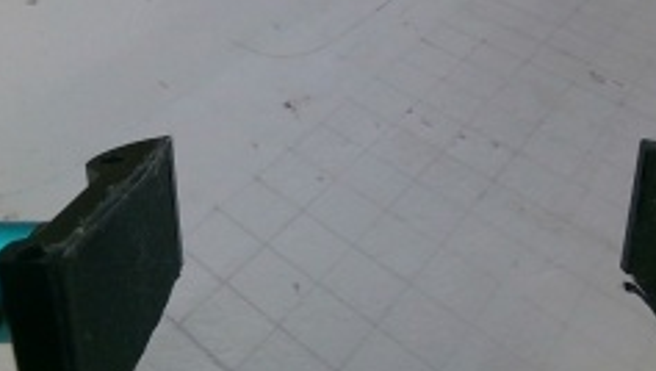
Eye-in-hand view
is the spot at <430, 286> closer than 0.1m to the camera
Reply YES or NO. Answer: NO
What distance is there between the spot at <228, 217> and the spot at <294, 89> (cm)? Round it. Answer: 7
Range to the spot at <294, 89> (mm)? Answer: 265
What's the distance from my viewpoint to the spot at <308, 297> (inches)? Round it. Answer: 8
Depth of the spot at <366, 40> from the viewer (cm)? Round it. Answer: 29
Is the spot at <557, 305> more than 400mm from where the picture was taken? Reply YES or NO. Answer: NO
